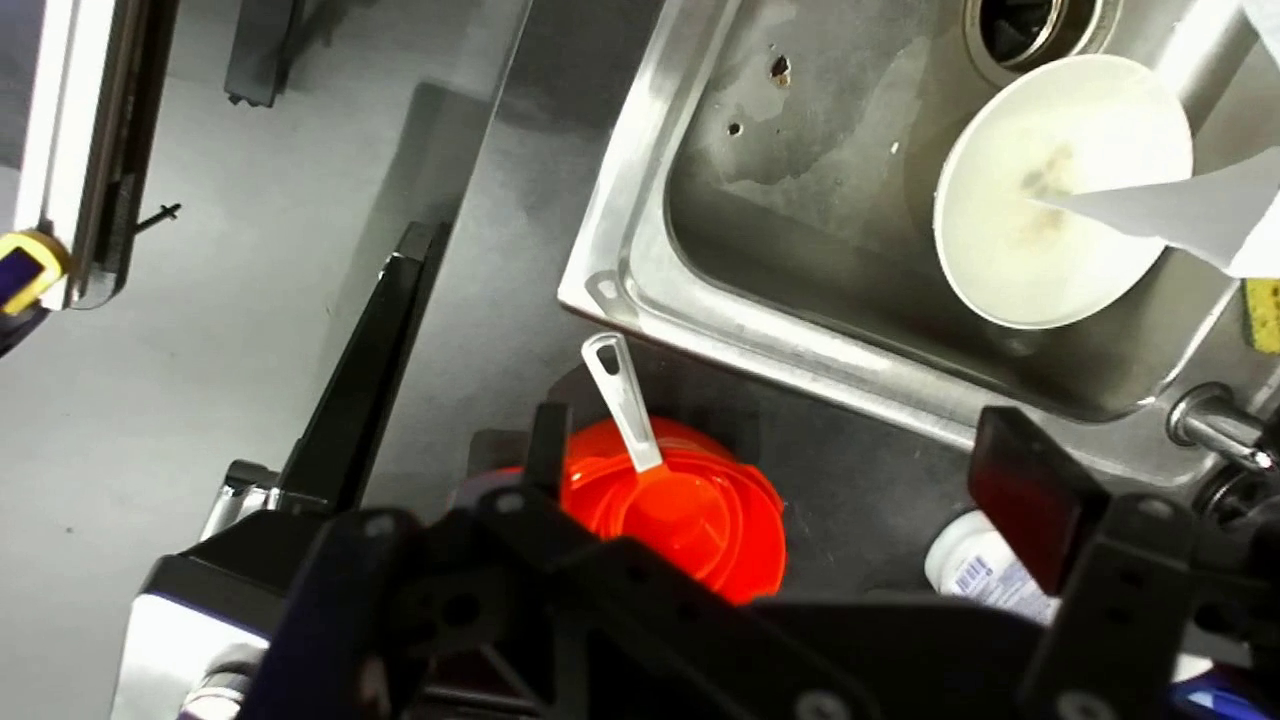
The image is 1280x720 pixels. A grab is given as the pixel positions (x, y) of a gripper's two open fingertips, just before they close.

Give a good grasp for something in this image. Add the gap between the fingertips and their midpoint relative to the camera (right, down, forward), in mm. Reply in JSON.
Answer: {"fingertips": [[583, 398], [659, 373]], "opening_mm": 38, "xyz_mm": [-9, 12, 349]}

